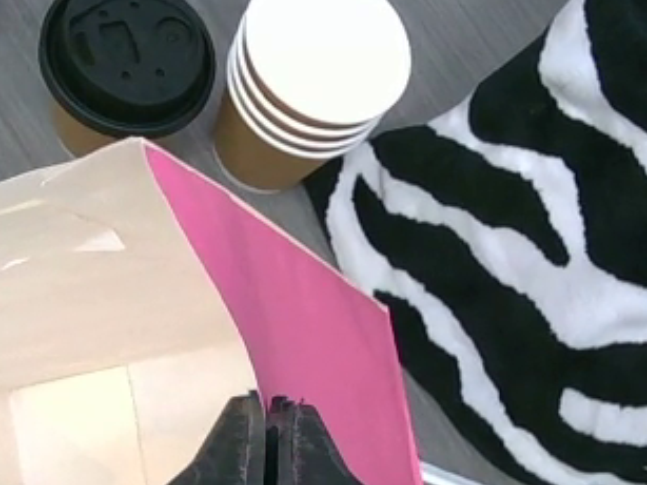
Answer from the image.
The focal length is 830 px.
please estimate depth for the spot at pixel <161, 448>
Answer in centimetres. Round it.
39cm

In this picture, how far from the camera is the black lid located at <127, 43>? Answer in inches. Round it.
16in

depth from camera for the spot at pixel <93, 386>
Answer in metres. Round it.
0.40m

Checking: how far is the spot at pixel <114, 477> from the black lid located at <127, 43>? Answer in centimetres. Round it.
22cm

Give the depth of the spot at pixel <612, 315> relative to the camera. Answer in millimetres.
445mm

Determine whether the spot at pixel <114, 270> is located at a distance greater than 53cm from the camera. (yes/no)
no

